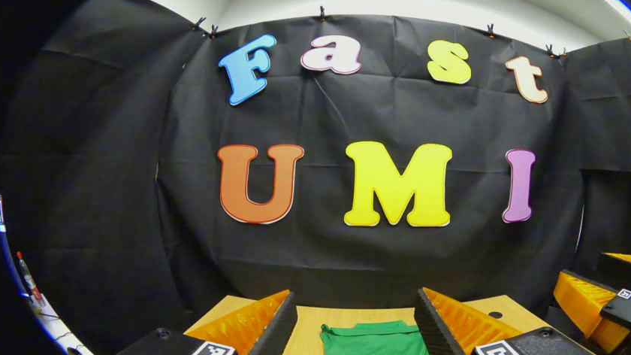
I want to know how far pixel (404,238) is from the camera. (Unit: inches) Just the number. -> 26.5
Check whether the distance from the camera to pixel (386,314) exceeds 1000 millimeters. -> Nope
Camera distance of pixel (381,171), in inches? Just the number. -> 27.7
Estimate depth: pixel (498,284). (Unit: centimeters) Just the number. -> 60.3
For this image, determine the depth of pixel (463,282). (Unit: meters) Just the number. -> 0.630
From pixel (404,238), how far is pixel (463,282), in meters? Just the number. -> 0.297
